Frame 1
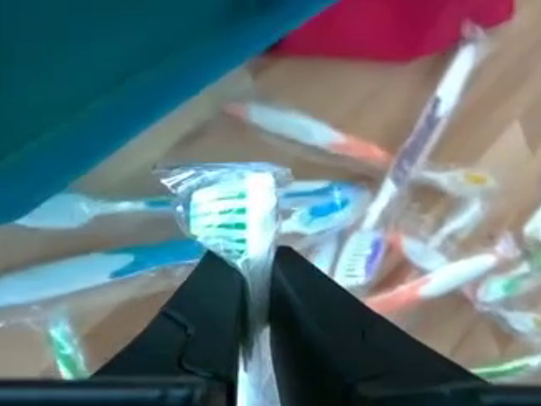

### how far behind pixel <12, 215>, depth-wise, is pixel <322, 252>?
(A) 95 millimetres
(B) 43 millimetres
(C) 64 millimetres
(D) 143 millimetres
(D) 143 millimetres

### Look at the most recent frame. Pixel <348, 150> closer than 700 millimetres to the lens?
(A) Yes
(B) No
(A) Yes

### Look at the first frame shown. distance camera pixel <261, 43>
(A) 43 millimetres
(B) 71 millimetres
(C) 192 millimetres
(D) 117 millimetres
(C) 192 millimetres

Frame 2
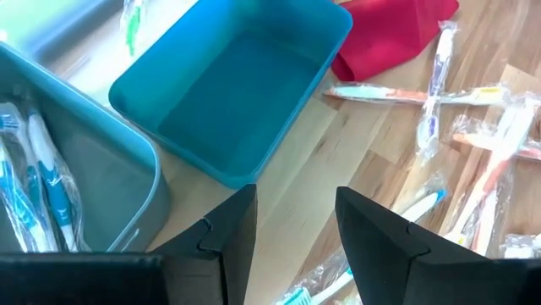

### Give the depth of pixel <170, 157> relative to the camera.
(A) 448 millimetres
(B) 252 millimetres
(B) 252 millimetres

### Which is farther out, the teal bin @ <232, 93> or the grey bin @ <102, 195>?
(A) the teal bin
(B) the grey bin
(A) the teal bin

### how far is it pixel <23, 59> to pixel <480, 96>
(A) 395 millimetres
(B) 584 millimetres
(A) 395 millimetres

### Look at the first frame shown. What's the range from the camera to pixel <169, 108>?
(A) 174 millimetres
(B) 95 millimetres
(A) 174 millimetres

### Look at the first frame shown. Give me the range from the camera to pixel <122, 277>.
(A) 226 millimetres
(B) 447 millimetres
(A) 226 millimetres

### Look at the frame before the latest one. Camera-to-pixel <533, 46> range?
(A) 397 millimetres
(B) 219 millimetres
(A) 397 millimetres

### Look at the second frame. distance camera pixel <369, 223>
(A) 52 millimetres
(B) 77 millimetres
(B) 77 millimetres

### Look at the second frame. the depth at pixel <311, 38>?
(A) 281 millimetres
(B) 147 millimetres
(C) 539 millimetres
(A) 281 millimetres

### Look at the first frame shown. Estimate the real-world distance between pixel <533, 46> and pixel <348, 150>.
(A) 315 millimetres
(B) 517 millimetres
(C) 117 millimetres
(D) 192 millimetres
(D) 192 millimetres

